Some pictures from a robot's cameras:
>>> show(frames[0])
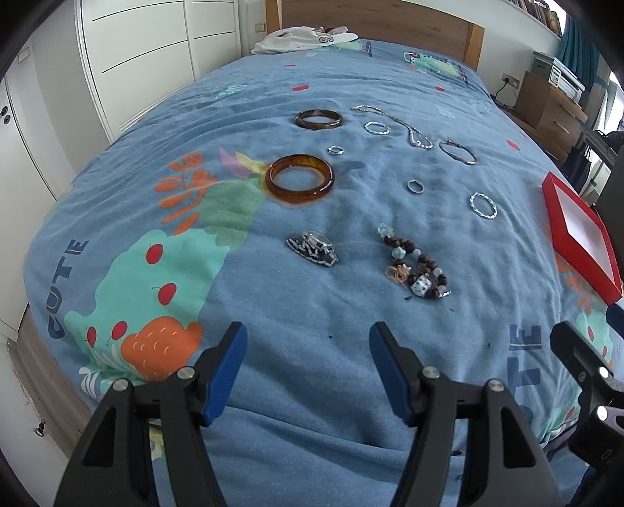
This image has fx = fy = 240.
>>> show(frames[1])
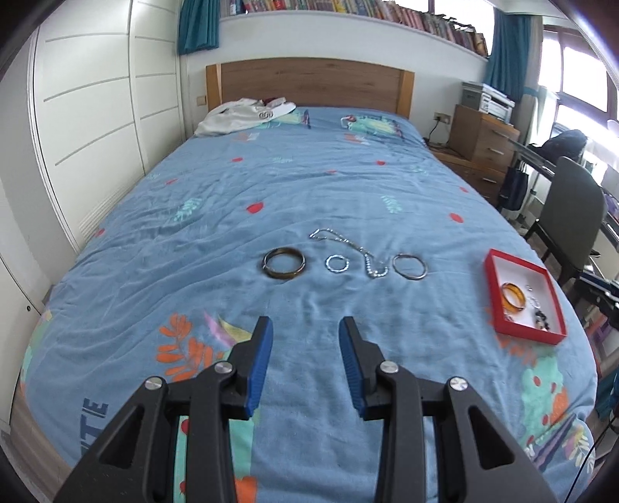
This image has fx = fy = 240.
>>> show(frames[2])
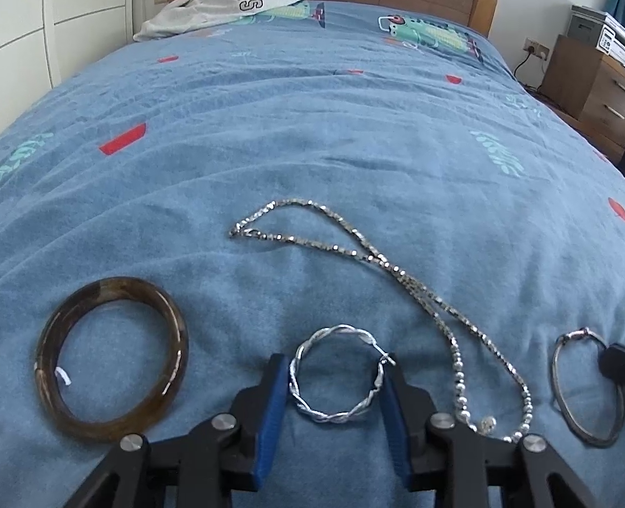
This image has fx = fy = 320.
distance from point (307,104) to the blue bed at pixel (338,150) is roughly 10 centimetres
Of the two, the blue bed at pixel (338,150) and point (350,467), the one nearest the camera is point (350,467).
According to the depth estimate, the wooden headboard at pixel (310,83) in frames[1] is 137 centimetres from the camera.
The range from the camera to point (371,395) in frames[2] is 10 centimetres.
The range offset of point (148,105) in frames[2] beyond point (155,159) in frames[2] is 8 centimetres.
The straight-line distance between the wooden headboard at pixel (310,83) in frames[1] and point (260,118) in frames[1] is 58 centimetres.
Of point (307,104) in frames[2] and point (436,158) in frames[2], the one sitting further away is point (307,104) in frames[2].
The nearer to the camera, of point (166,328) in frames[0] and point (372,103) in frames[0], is point (166,328) in frames[0].
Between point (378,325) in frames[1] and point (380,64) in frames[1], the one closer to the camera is point (378,325) in frames[1].
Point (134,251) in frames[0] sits 21 centimetres from the camera.
